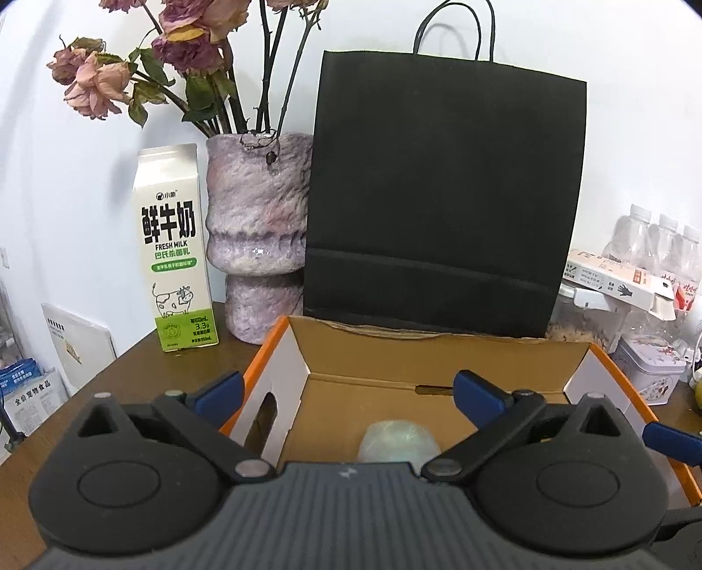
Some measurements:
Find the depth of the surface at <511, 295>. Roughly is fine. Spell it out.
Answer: two hundred ninety millimetres
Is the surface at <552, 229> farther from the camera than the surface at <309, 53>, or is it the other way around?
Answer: the surface at <309, 53>
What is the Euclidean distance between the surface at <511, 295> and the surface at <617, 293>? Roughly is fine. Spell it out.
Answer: one hundred twenty-two millimetres
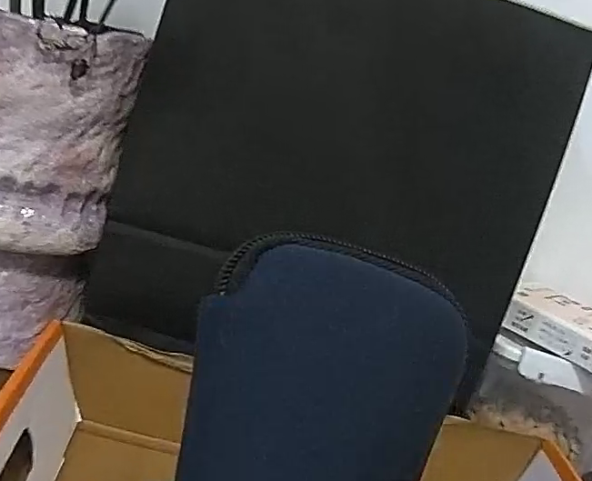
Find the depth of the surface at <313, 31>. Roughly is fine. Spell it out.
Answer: three hundred eighty-nine millimetres
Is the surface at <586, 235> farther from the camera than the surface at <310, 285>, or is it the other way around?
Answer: the surface at <586, 235>
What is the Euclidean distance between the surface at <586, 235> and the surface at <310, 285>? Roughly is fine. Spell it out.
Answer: four hundred forty-two millimetres
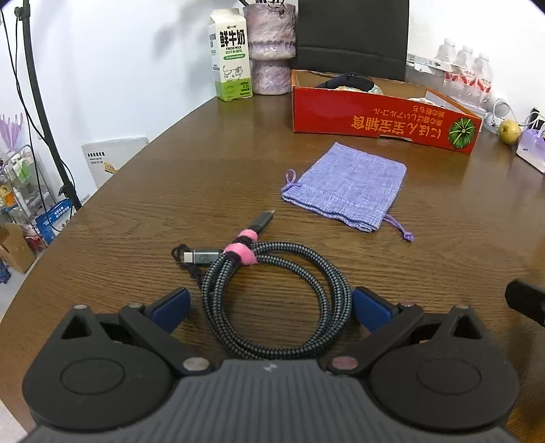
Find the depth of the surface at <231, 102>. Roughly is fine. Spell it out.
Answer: five hundred thirty-six millimetres
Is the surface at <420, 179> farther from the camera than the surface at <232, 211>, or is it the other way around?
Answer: the surface at <420, 179>
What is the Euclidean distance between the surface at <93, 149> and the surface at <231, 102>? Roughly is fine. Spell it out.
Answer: eight hundred fourteen millimetres
